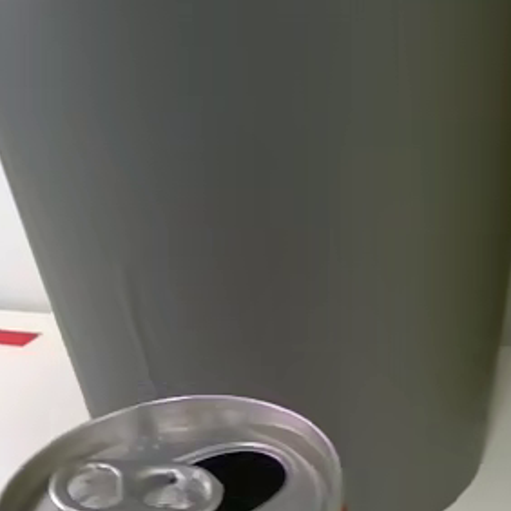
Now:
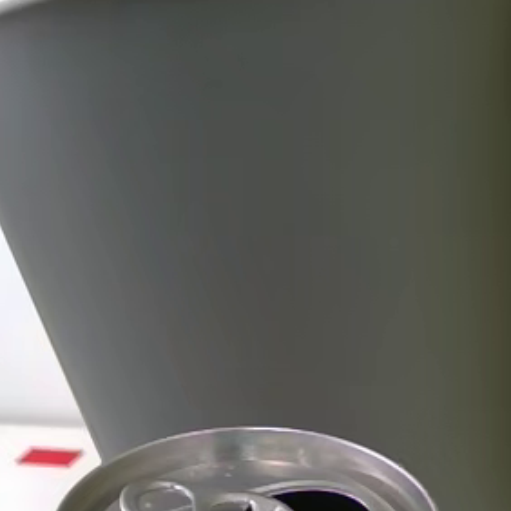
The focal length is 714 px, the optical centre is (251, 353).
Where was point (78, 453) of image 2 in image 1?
[37, 335]
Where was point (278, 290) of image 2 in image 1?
[244, 92]
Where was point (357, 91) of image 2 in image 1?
out of view
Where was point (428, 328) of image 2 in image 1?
[399, 155]
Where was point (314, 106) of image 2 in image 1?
out of view
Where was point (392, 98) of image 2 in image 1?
out of view
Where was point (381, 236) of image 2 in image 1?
[358, 39]
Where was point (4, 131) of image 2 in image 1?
out of view
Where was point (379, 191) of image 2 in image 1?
out of view
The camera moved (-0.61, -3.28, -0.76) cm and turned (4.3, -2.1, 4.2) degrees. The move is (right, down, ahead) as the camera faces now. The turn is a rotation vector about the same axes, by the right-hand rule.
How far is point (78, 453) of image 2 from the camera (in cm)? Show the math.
Match in image 1: (37, 335)
Lens distortion: small
Without the rotation = (37, 335) rotated by (-4.3, 2.1, -4.2) degrees = (66, 403)
Disparity in y = 403 - 453 = -50 px
Pixels from centre = 403 - 353 = 50 px
Depth = (focal length * move down - pixels from centre * move ahead) / disparity = (714 * (-3.28) - 50 * (-0.76)) / (-50) = (-2341.92 - (-38)) / (-50) = -2303.92 / (-50) = 46.1 cm
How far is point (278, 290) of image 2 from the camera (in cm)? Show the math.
Match in image 1: (244, 92)
Lens distortion: small
Without the rotation = (244, 92) rotated by (-4.3, 2.1, -4.2) degrees = (253, 151)
Disparity in y = 151 - 290 = -139 px
Pixels from centre = 151 - 353 = -202 px
Depth = (focal length * move down - pixels from centre * move ahead) / disparity = (714 * (-3.28) - (-202) * (-0.76)) / (-139) = (-2341.92 - 153.52) / (-139) = -2495.44 / (-139) = 18.0 cm
